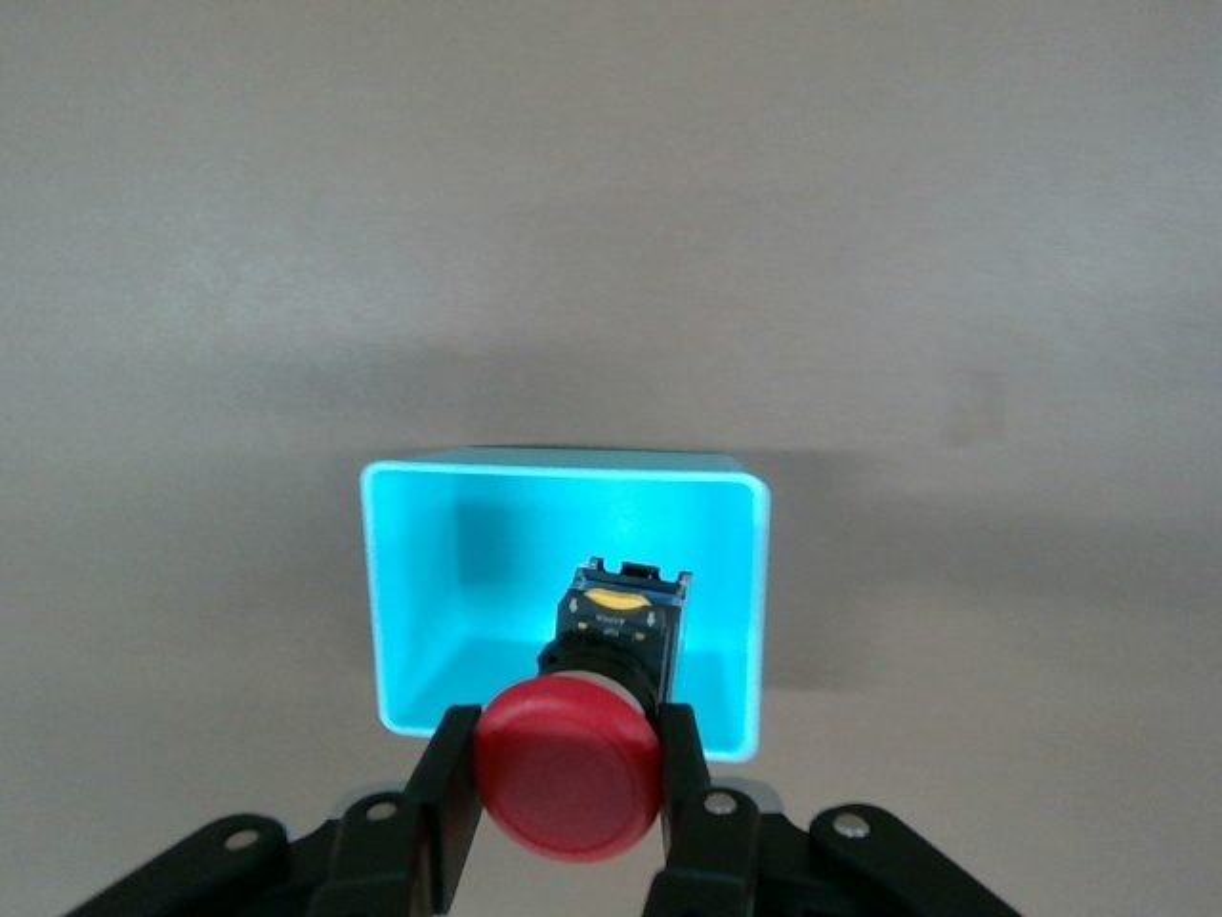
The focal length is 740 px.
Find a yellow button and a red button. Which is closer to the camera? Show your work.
Yellow button: at (625, 602), depth ≈ 17.4 cm
Red button: at (566, 753), depth ≈ 13.7 cm
Depths: 13.7 < 17.4
Closer to the camera: red button
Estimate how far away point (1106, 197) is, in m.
0.276
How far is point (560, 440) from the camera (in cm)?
32.3
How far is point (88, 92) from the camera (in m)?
0.317
